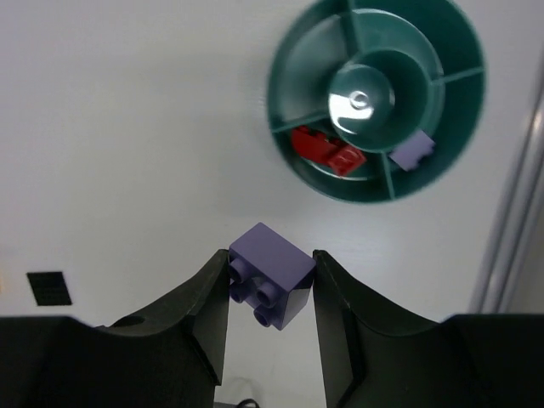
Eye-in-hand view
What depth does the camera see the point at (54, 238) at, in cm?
39.5 centimetres.
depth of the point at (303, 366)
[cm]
42.1 centimetres.
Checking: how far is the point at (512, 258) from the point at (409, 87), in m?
0.272 metres.
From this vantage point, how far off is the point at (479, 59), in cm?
21.4 centimetres.
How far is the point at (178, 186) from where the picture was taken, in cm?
36.1 centimetres.
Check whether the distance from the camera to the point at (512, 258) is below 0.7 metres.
Yes.
